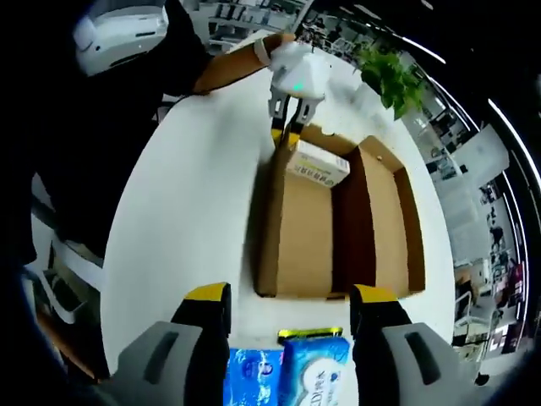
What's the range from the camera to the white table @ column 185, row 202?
10.0 inches.
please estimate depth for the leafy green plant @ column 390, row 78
18.1 inches.
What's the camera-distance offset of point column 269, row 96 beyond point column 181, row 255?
9.2 inches.
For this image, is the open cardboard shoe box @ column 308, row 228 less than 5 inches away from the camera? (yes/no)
No.
